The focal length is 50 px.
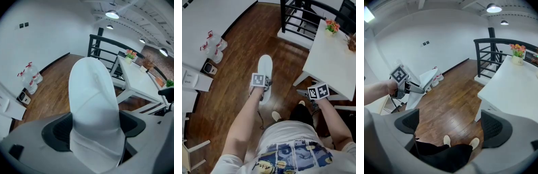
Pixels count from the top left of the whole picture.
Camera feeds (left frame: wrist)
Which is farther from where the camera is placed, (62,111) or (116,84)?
(116,84)

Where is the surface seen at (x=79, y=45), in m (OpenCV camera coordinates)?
(-0.503, -2.395, 2.567)

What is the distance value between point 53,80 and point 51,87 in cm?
24.6

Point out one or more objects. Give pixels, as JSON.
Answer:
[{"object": "slipper", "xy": [93, 102]}]

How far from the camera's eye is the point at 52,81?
131.8 centimetres

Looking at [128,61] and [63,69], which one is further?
[63,69]

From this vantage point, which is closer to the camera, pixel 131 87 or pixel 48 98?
pixel 131 87

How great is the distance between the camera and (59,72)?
5.237ft

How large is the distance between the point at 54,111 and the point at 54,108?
0.136 feet

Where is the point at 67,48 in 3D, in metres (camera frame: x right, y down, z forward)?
(-1.123, -2.020, 2.339)

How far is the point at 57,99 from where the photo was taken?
1.033 metres

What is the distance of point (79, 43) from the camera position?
246.6cm

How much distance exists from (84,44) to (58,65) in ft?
6.413

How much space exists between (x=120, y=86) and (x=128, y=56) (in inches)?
35.19

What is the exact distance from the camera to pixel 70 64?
6.578 feet

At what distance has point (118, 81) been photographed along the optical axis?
1.259 metres

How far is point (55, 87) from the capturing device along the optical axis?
4.004 ft

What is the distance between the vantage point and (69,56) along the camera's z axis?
2.595 m
